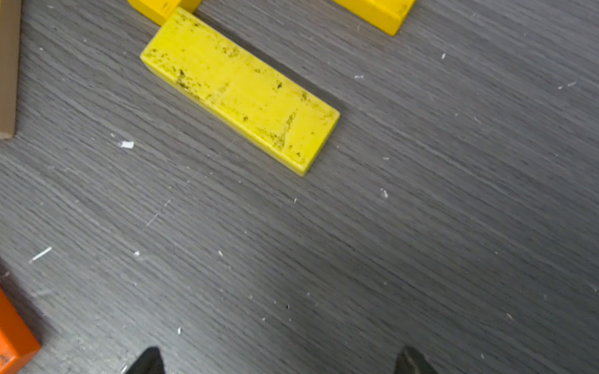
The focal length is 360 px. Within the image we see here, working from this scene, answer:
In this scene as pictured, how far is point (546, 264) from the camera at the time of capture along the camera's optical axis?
0.159 meters

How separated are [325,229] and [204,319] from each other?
0.062m

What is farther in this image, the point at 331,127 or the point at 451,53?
the point at 451,53

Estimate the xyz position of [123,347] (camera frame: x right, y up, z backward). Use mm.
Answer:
(-73, -62, -153)

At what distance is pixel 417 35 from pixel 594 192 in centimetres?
10.3

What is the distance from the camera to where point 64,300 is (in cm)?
15.5

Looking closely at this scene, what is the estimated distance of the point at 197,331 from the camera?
15.4 cm

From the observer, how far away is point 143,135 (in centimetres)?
16.6

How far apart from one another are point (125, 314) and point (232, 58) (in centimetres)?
11.2

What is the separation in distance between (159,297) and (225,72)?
95 mm

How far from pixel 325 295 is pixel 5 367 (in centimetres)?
12.5

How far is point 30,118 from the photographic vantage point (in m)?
0.167

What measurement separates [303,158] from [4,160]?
140 mm

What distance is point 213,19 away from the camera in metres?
0.175

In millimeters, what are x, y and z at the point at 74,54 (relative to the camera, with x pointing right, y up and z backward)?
(-112, 62, -172)

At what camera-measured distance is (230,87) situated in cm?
15.4

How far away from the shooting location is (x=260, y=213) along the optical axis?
0.528 feet

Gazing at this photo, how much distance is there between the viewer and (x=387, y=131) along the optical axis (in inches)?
6.57

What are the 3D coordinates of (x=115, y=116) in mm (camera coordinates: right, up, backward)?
(-88, 32, -167)
